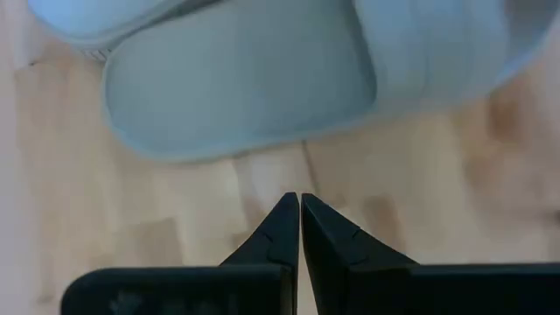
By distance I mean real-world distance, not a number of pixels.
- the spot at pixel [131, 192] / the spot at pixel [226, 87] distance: 91 mm
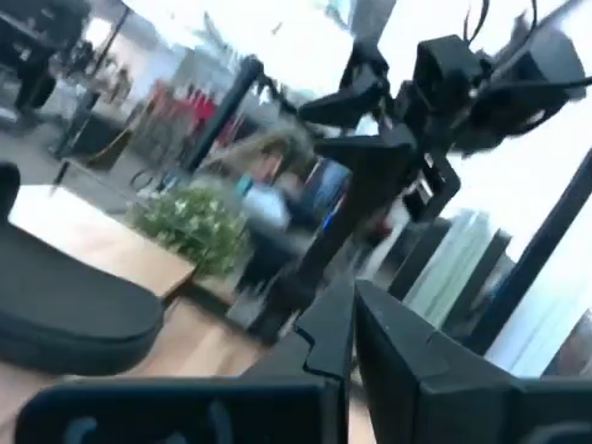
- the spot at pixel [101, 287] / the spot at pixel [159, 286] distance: 160 mm
